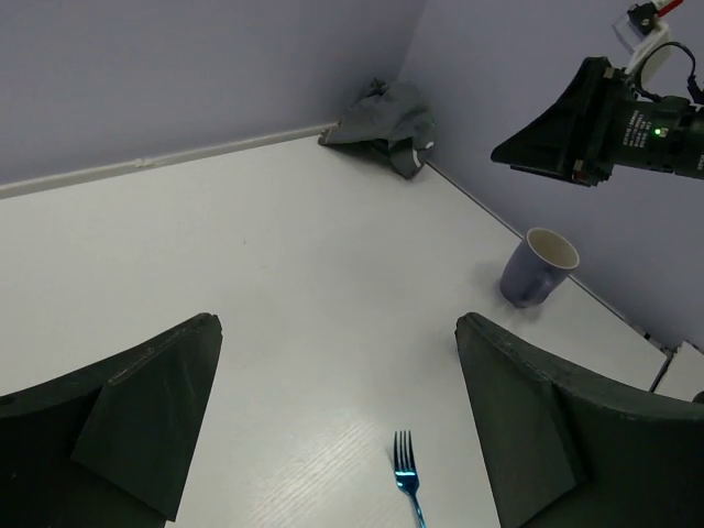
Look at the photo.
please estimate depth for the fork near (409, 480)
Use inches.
17.0
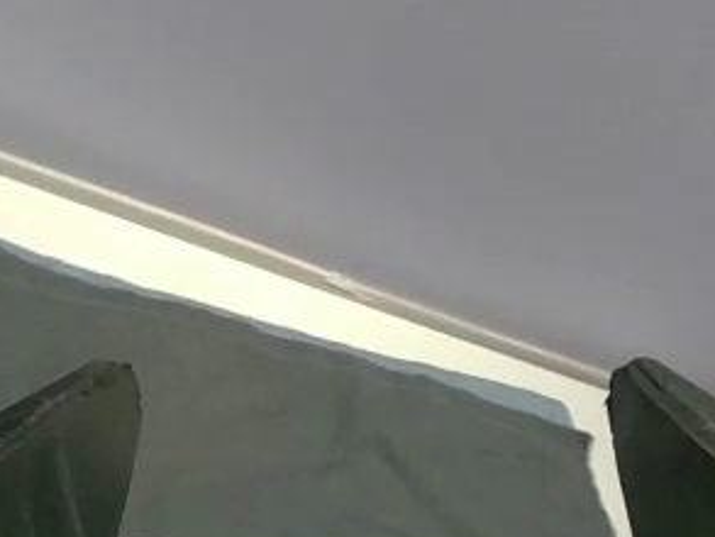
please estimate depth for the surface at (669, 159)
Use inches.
30.5
